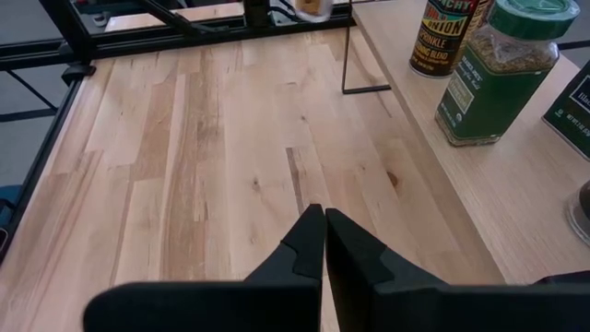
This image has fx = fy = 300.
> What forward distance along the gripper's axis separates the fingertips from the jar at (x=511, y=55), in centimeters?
10.2 centimeters
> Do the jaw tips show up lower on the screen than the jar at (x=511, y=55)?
yes
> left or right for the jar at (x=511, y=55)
right
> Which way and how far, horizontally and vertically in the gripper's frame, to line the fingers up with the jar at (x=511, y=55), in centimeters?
12.3 centimeters to the right and 5.7 centimeters up
